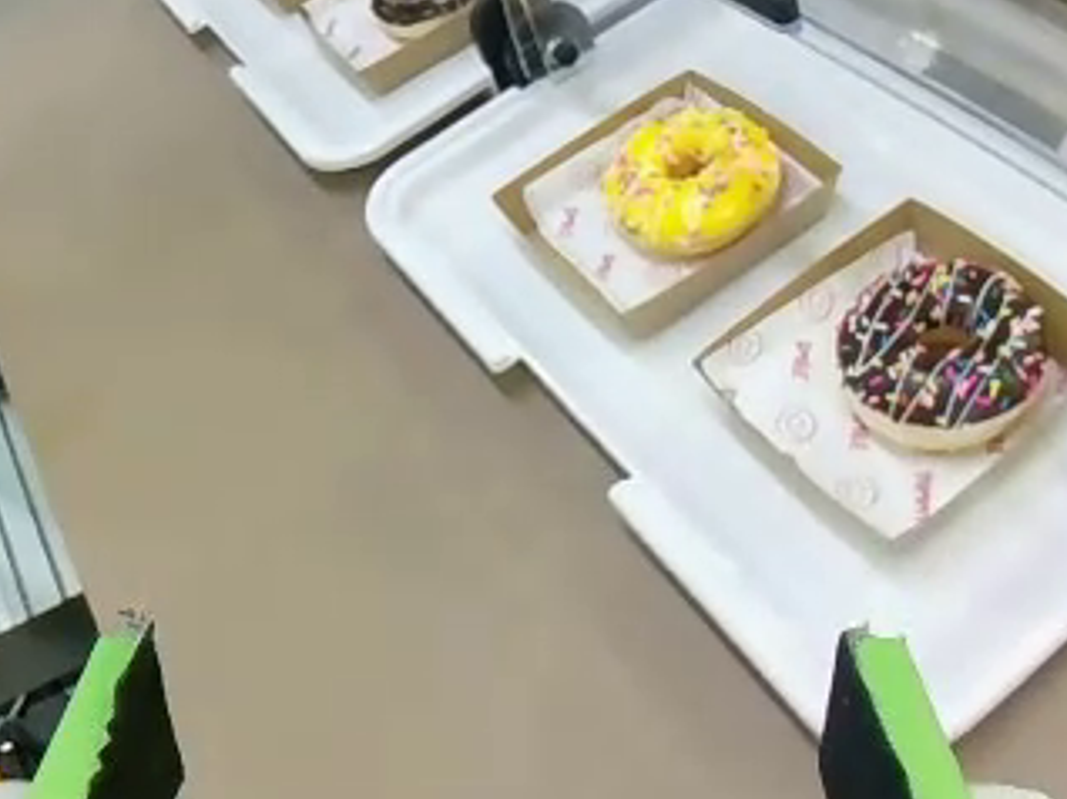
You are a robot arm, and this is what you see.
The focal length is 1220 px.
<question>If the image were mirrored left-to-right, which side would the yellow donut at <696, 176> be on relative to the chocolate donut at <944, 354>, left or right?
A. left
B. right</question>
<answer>B. right</answer>
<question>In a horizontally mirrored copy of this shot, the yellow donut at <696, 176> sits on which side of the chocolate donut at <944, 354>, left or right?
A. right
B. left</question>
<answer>A. right</answer>
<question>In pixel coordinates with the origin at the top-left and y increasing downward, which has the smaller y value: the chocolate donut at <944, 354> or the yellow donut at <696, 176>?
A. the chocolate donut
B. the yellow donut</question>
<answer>B. the yellow donut</answer>
